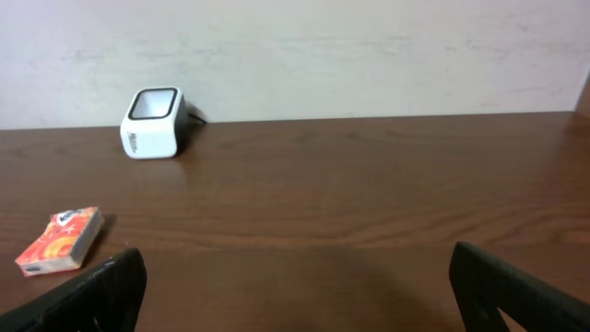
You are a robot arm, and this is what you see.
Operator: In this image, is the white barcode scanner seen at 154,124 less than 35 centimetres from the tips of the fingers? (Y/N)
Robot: N
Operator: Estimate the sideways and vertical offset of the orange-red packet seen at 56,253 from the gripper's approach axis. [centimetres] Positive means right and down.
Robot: -23.2, 12.8
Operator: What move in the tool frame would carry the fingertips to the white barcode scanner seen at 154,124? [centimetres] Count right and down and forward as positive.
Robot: -22.2, 6.6, 38.4
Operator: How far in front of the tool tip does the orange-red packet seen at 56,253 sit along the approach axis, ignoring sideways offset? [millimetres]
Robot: 155
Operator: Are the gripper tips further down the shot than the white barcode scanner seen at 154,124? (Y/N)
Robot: Y
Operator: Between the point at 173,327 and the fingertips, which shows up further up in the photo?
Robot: the fingertips
